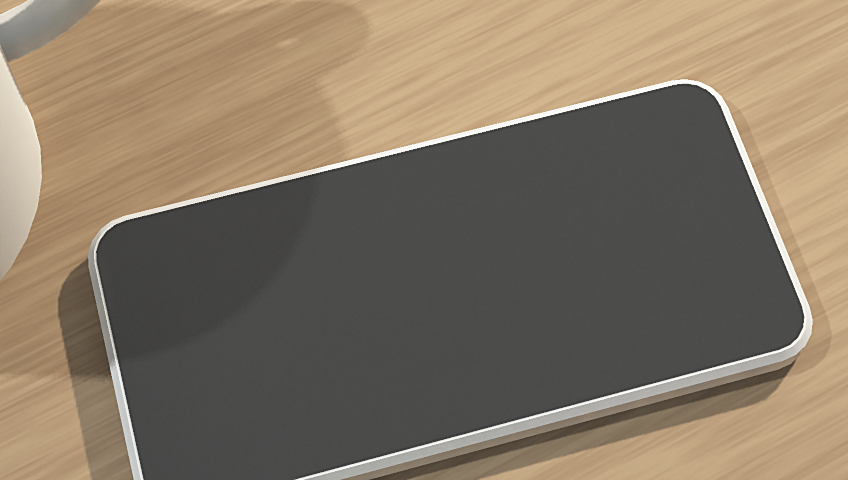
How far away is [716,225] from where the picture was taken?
0.354 metres

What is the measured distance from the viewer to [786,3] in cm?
38.7

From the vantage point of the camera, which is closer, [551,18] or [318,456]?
[318,456]

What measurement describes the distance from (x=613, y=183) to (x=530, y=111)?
0.029 m

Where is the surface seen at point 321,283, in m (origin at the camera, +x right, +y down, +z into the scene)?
(-0.021, 0.009, 0.349)

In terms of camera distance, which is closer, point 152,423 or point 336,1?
point 152,423

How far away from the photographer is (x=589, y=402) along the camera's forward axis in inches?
13.29

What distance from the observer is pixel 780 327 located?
1.129ft

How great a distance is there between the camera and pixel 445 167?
0.360 m

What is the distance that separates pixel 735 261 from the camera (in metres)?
0.350

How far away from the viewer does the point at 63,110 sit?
1.233ft

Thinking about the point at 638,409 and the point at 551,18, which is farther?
the point at 551,18

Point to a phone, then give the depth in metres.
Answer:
(446, 294), 0.347 metres

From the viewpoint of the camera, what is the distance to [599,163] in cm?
36.0

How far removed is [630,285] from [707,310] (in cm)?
1.7

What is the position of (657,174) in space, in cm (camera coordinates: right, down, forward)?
(5.0, -1.4, 35.9)

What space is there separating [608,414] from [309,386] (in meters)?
0.061

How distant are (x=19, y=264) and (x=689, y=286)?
0.467 ft
